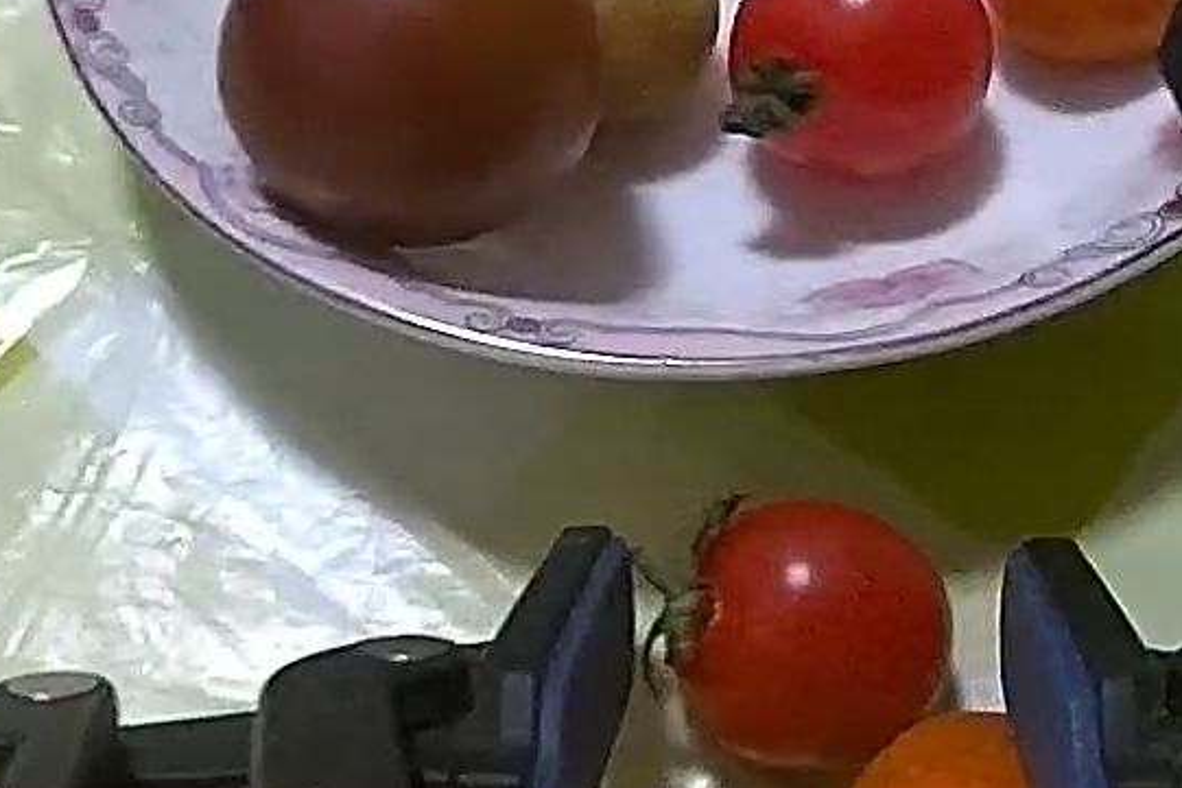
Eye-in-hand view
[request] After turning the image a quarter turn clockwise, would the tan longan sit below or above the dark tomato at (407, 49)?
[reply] below
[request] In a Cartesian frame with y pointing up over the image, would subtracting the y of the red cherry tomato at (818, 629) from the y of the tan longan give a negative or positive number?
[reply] positive
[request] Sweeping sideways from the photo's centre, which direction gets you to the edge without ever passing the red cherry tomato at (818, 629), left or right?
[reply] left
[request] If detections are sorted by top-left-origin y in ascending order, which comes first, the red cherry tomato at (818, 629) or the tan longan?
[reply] the tan longan
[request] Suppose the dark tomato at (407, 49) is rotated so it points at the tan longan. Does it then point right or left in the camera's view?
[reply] right
